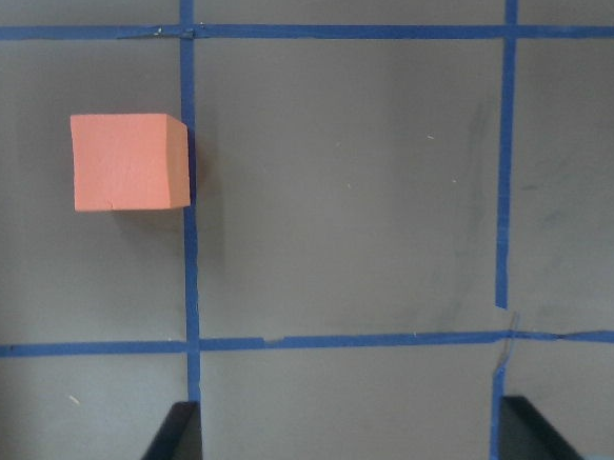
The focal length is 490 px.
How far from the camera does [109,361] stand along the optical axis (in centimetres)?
38.0

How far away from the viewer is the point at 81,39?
1.173ft

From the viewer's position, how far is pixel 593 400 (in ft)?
1.31

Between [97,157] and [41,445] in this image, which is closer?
[97,157]

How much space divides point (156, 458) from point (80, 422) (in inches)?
12.65

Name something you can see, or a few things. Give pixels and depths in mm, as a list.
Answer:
- orange block (127, 161): 307 mm

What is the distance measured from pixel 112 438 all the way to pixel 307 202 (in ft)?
0.80

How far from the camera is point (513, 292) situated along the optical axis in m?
0.39

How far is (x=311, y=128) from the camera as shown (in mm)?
370

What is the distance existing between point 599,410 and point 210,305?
0.33 m

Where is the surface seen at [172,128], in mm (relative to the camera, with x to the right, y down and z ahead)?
(-88, -66, 321)

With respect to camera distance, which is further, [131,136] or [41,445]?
[41,445]

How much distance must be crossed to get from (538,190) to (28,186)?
0.39 meters

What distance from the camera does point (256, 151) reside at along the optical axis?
37.0 cm

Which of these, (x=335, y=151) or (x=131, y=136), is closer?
(x=131, y=136)

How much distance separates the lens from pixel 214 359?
38.4 cm

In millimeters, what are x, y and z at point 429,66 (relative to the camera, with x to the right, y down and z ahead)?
(92, -123, 370)

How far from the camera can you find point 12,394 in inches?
14.94
